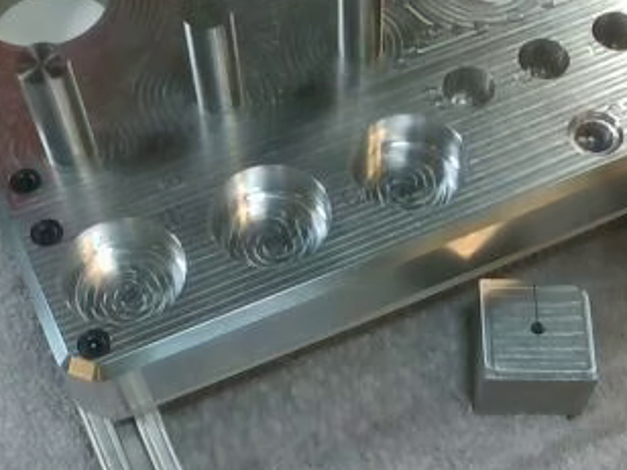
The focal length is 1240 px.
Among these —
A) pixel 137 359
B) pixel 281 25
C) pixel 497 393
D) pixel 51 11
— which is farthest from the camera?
pixel 51 11

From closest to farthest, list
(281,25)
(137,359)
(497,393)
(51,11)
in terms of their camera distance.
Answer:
(137,359) < (497,393) < (281,25) < (51,11)

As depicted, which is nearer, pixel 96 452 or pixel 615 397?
pixel 96 452

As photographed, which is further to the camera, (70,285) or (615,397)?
(615,397)

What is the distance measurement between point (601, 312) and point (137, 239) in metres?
0.17

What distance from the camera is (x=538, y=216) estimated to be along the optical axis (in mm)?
428

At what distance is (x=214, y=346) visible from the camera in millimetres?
404

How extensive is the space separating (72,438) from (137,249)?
0.244 ft

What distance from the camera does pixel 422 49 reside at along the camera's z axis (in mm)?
452

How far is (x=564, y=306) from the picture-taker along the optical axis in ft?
1.40

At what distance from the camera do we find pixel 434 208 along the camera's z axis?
418 millimetres

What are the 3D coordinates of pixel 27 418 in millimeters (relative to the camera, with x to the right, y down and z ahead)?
(-100, 64, 439)

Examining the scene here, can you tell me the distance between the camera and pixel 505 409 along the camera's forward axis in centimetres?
43.2

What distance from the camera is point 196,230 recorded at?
1.358 ft

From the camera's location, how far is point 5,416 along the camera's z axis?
44.0 centimetres

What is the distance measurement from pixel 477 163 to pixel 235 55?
89 millimetres

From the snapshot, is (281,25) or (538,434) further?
(281,25)

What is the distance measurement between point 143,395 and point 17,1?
16.7 centimetres

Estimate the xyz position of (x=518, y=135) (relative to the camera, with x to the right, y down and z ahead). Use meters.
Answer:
(0.071, -0.035, 0.432)

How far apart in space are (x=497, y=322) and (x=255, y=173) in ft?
0.32

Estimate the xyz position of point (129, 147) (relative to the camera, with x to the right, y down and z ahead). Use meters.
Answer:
(-0.063, -0.030, 0.431)

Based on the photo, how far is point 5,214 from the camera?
0.42 meters

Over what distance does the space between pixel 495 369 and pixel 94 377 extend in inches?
5.19
